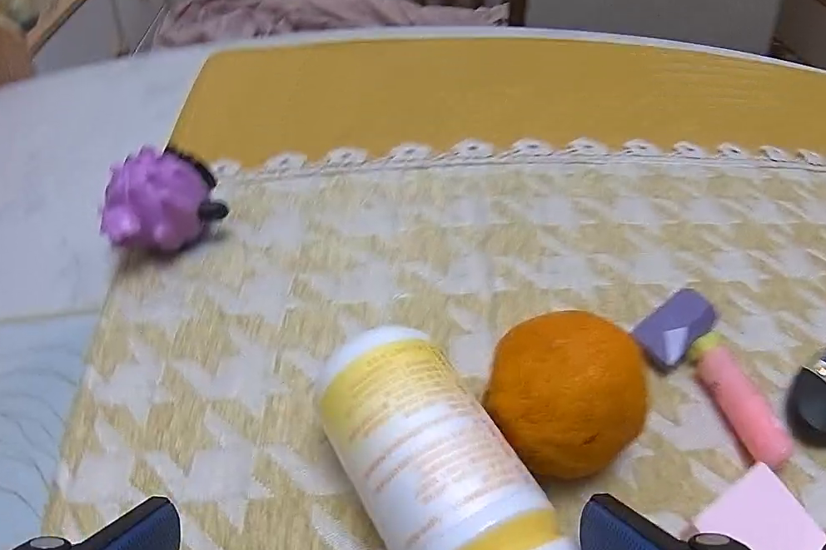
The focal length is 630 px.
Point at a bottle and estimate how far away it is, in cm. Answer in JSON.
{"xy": [468, 526], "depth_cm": 14.8}
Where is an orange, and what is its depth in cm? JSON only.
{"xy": [564, 394], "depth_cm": 17.4}
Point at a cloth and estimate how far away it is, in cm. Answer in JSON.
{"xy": [204, 19], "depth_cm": 77.2}
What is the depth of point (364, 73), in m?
0.40
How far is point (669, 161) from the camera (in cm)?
32.9
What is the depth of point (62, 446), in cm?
21.4
